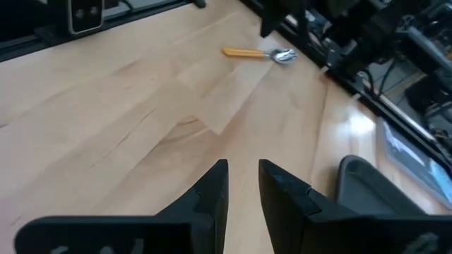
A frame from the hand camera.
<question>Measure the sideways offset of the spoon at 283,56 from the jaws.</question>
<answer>0.110 meters to the right.</answer>
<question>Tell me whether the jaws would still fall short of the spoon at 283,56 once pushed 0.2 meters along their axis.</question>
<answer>Yep.</answer>
